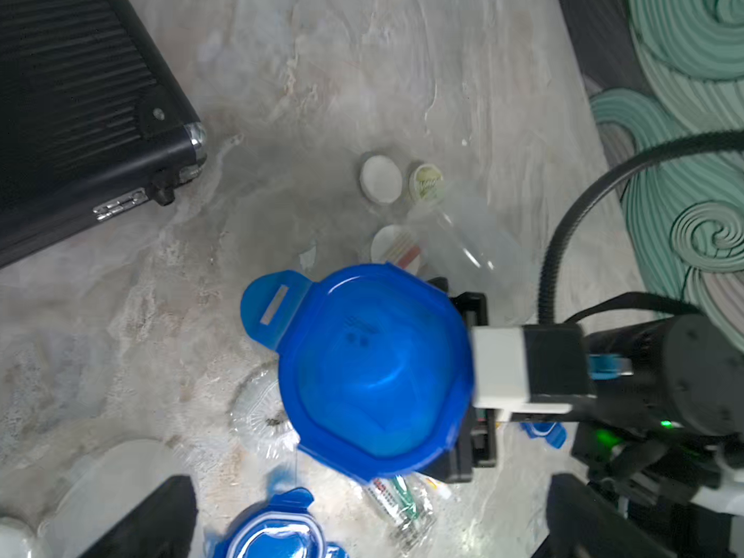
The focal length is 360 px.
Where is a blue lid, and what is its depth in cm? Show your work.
Position in the image: (368, 334)
Endpoints: (282, 399), (461, 317)
Span in the image = √((461 - 282)² + (399 - 317)²) = 197 px
Actual span ≈ 8.7 cm
Distance from the camera = focal length · actual span / span in the image = 360 · 8.7 / 197 = 15.9 cm
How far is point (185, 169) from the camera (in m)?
0.24
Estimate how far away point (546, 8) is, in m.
0.56
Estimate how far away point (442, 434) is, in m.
0.15
